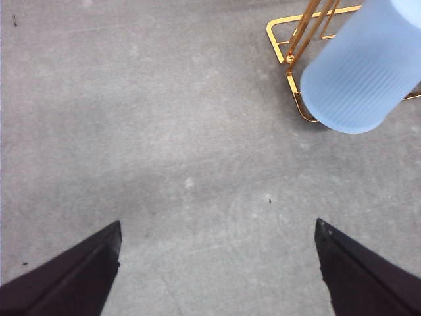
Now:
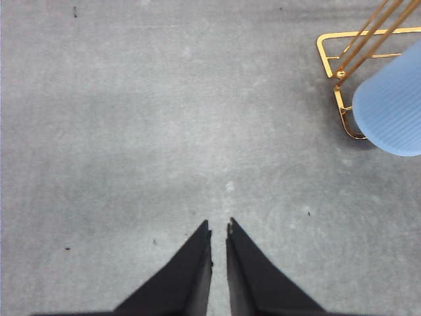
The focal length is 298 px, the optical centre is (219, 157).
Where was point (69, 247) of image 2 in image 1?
[26, 262]
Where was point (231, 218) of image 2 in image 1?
[192, 214]
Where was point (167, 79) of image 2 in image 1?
[116, 81]
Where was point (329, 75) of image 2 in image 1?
[281, 60]
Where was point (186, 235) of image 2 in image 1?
[147, 237]
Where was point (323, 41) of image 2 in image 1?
[272, 27]
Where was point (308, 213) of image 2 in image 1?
[269, 201]
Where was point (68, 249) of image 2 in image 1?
[25, 264]
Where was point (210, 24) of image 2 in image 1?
[157, 20]
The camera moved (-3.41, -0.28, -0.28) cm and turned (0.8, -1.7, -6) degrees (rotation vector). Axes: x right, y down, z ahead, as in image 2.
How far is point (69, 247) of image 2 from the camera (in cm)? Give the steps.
In image 1: (26, 262)
Lens distortion: small
Corrected for the turn = (26, 262) rotated by (-0.8, 1.7, 6) degrees = (28, 245)
Disparity in x = 28 - 69 = -41 px
Pixels from centre = 28 - 219 = -191 px
Depth = (focal length · move right - pixels from centre · move ahead) / disparity = (298 · (-3.41) - (-191) · (-0.28)) / (-41) = (-1016.18 - 53.48) / (-41) = -1069.66 / (-41) = 26.1 cm
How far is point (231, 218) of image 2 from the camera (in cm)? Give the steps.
In image 1: (192, 214)
Lens distortion: small
Corrected for the turn = (192, 214) rotated by (-0.8, 1.7, 6) degrees = (195, 215)
Disparity in x = 195 - 231 = -36 px
Pixels from centre = 195 - 219 = -24 px
Depth = (focal length · move right - pixels from centre · move ahead) / disparity = (298 · (-3.41) - (-24) · (-0.28)) / (-36) = (-1016.18 - 6.72) / (-36) = -1022.9 / (-36) = 28.4 cm
